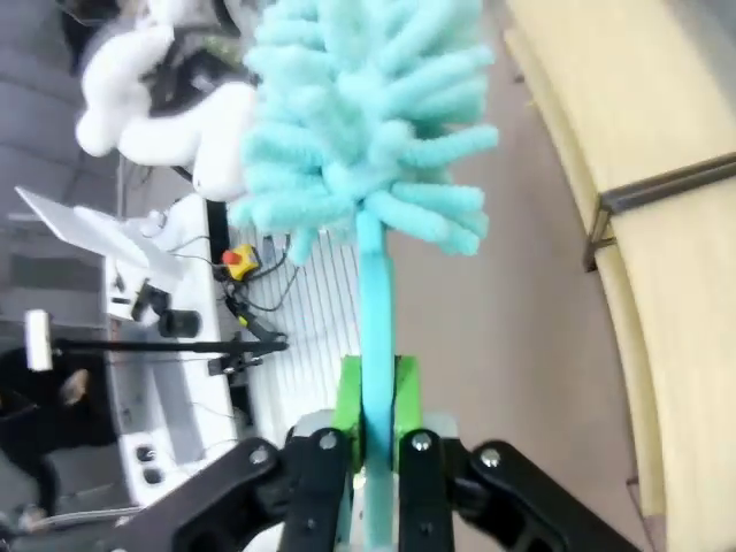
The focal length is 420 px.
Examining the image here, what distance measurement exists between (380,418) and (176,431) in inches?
47.46

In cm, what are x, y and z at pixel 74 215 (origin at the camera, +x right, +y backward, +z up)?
(-79.4, -91.6, 18.5)

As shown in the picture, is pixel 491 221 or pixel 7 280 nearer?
pixel 491 221

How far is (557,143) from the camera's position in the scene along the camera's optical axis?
551 millimetres

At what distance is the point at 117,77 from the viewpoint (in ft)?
2.206

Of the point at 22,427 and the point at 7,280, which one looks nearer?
the point at 22,427

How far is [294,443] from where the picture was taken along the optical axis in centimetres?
10.3

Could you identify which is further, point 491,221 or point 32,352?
point 491,221

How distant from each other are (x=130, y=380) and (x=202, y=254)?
43.1cm

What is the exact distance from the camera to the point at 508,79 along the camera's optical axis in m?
0.751

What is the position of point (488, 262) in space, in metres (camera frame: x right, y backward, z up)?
(0.222, -0.740, 0.039)

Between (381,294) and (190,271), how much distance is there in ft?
3.787

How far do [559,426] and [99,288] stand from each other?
3272 millimetres

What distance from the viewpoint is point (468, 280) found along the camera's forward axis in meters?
0.754

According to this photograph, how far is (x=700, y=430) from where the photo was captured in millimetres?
283

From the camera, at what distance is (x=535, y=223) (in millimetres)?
707

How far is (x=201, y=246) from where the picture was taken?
44.67 inches
